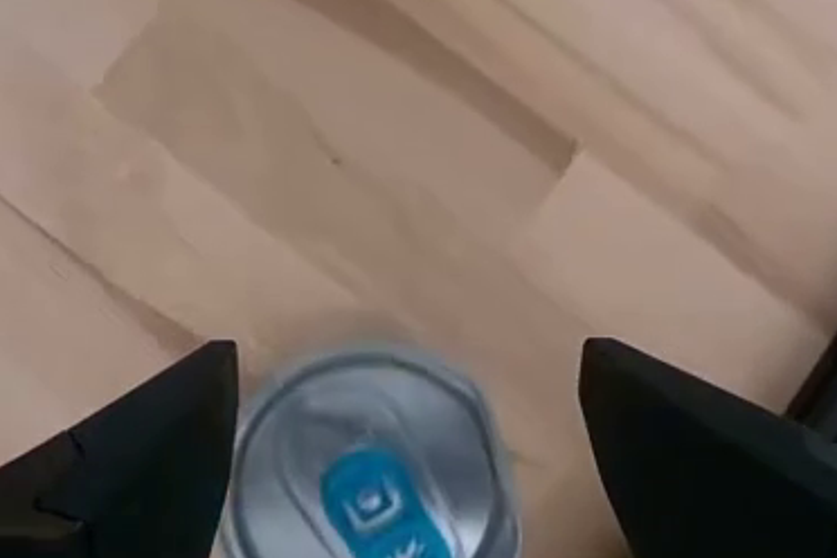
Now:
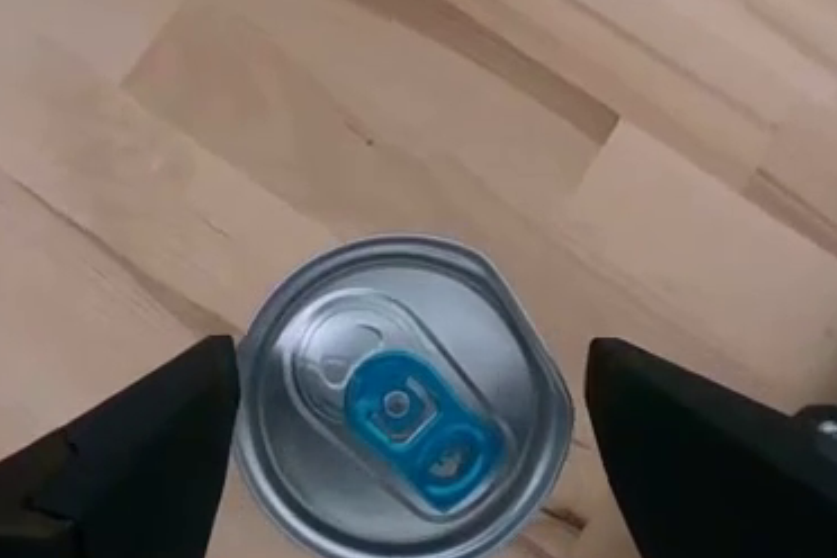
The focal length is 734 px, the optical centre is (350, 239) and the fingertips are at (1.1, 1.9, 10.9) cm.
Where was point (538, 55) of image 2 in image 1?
[504, 81]
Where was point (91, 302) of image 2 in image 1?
[57, 306]
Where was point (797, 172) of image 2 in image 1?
[745, 210]
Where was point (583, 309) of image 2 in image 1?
[534, 336]
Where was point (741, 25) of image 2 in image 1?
[702, 63]
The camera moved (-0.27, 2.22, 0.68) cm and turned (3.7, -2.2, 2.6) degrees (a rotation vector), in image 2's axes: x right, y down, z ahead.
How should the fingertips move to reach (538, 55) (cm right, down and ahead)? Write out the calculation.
Same point in image 1: (504, 81)
Lens distortion: small
Without the rotation = (504, 81) rotated by (-3.7, 2.2, -2.6) degrees = (525, 121)
Disparity in y = 121 - 55 = 66 px
Pixels from centre = 121 - 239 = -118 px
Depth = (focal length · move down - pixels from centre · move ahead) / disparity = (734 · 2.22 - (-118) · 0.68) / 66 = (1629.48 - (-80.24)) / 66 = 1709.72 / 66 = 25.9 cm
Right of the camera = (x - centre x) · depth / focal length = (538 - 350) · 25.9 / 734 = 6.6 cm
Down from the camera = (y - centre y) · depth / focal length = (55 - 239) · 25.9 / 734 = -6.5 cm
Offset = (right, down, depth) - fingertips = (6.6, -6.5, 25.9) - (1.1, 1.9, 10.9) = (5.5, -8.4, 15.0) cm
Between the fingers? no
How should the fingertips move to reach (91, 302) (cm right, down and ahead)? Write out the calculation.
Same point in image 1: (57, 306)
Lens distortion: small
Without the rotation = (57, 306) rotated by (-3.7, 2.2, -2.6) degrees = (91, 365)
Disparity in y = 365 - 302 = 63 px
Pixels from centre = 365 - 239 = 126 px
Depth = (focal length · move down - pixels from centre · move ahead) / disparity = (734 · 2.22 - 126 · 0.68) / 63 = (1629.48 - 85.68) / 63 = 1543.8 / 63 = 24.5 cm
Right of the camera = (x - centre x) · depth / focal length = (91 - 350) · 24.5 / 734 = -8.6 cm
Down from the camera = (y - centre y) · depth / focal length = (302 - 239) · 24.5 / 734 = 2.1 cm
Offset = (right, down, depth) - fingertips = (-8.6, 2.1, 24.5) - (1.1, 1.9, 10.9) = (-9.7, 0.2, 13.6) cm
Between the fingers? no
